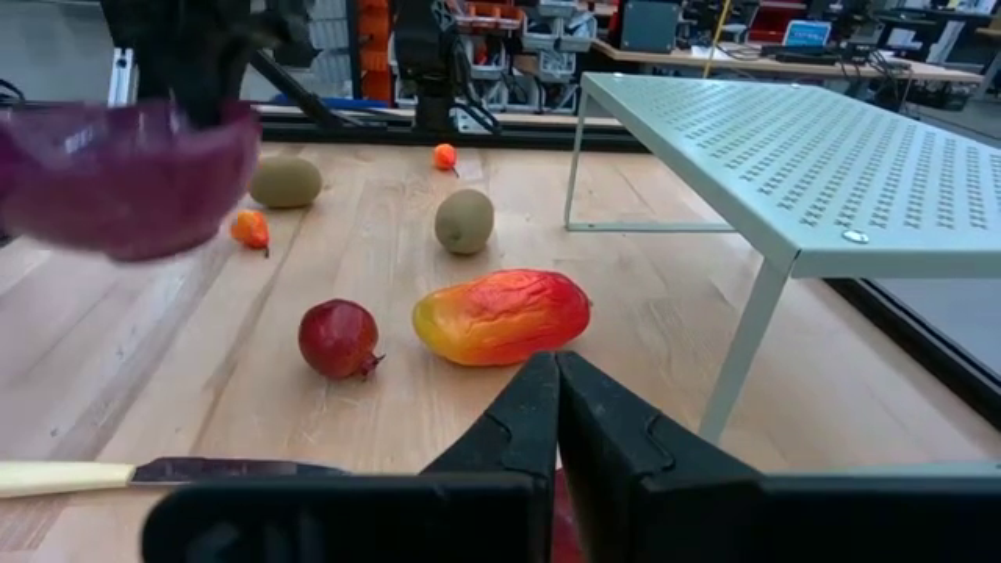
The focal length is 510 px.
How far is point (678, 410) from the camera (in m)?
0.324
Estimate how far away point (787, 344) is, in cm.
39.2
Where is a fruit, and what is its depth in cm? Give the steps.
Location: (502, 318)
Endpoints: (424, 343), (582, 292)
Size in pixels = √((582 − 424)² + (343 − 292)²) = 166 px
Real size ≈ 11.4 cm
Depth = focal length × real size / size in pixels = 510 × 11.4 / 166 = 35.0 cm
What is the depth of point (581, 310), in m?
0.349
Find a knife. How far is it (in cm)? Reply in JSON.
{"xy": [28, 477], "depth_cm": 24.3}
